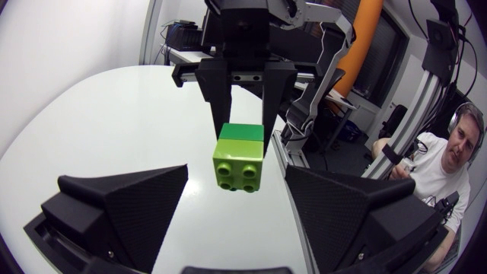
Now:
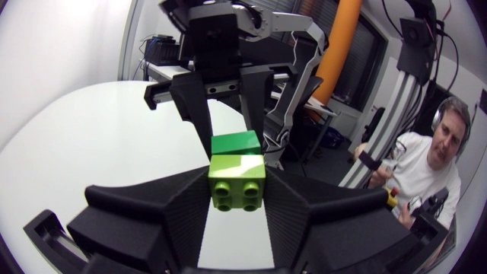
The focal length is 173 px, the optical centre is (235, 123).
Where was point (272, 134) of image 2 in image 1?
[297, 122]
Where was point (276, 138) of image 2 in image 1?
[301, 126]
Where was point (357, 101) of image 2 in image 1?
[376, 96]
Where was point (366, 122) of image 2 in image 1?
[384, 118]
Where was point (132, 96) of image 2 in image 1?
[153, 80]
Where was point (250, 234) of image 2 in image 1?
[270, 221]
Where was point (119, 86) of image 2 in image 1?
[140, 70]
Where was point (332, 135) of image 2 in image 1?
[350, 128]
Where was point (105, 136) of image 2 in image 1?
[127, 119]
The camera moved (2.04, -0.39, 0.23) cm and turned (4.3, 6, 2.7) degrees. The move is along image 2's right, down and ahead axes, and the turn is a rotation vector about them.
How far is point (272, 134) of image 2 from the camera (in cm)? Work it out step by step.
Match in image 1: (297, 122)
Lens distortion: small
With the camera's turn undone = (297, 122) rotated by (-4.3, -6, -2.7) degrees = (278, 132)
Parallax in x = 278 − 272 = 6 px, too small to triangulate
Depth ≈ 47.7 cm
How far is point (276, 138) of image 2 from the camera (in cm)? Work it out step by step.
Match in image 1: (301, 126)
Lens distortion: small
With the camera's turn undone = (301, 126) rotated by (-4.3, -6, -2.7) degrees = (282, 136)
Parallax in x = 282 − 276 = 6 px, too small to triangulate
Depth ≈ 46.8 cm
